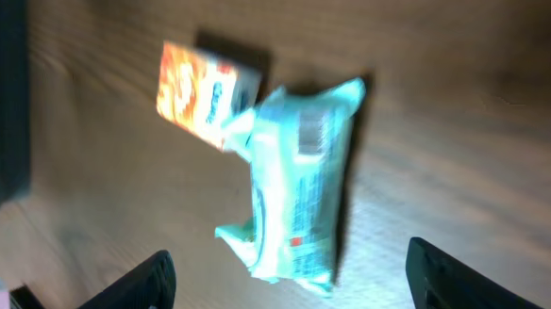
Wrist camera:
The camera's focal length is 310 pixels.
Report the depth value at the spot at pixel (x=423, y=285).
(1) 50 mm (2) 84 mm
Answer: (2)
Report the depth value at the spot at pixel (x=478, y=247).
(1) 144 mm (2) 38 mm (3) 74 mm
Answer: (1)
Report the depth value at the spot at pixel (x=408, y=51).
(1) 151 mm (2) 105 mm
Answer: (1)
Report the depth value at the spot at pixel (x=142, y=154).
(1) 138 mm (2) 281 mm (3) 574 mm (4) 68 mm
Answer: (2)
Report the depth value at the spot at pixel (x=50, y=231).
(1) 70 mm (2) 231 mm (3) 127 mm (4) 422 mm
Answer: (4)
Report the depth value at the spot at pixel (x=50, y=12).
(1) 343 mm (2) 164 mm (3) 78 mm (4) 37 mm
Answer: (1)
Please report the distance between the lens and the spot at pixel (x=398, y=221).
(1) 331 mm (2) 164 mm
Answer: (2)
